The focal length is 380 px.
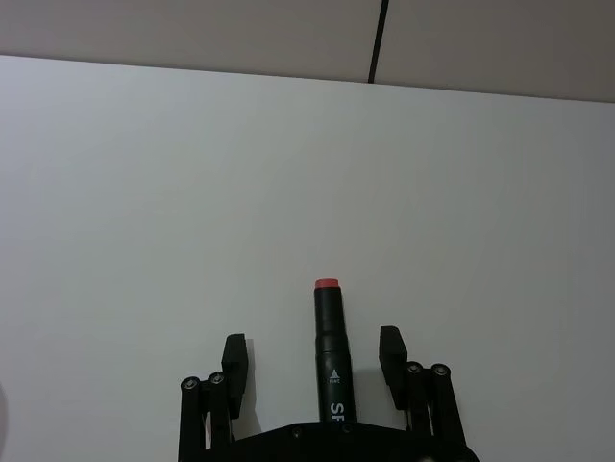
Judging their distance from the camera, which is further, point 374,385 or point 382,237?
point 382,237

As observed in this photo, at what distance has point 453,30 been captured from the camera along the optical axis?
246 mm

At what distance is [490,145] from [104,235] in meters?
0.254

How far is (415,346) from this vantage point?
0.621 ft

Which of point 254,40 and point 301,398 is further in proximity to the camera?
point 254,40

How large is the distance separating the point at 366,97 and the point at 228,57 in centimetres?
10.8

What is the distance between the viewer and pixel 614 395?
17.8cm

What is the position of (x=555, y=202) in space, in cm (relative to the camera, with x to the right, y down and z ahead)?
(15.6, -1.8, 23.3)

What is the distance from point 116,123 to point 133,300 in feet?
0.448

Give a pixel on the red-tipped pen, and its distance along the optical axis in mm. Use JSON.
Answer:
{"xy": [331, 356], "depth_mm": 155}

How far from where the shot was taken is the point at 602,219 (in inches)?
8.94

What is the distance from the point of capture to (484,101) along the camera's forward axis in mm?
274

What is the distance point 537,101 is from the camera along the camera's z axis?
27.3cm

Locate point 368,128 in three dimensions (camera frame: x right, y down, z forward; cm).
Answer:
(4.4, -7.1, 26.2)

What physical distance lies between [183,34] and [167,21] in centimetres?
1.2

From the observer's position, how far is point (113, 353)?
0.189 meters

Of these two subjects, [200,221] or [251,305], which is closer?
[251,305]

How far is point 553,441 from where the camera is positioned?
16.7 cm
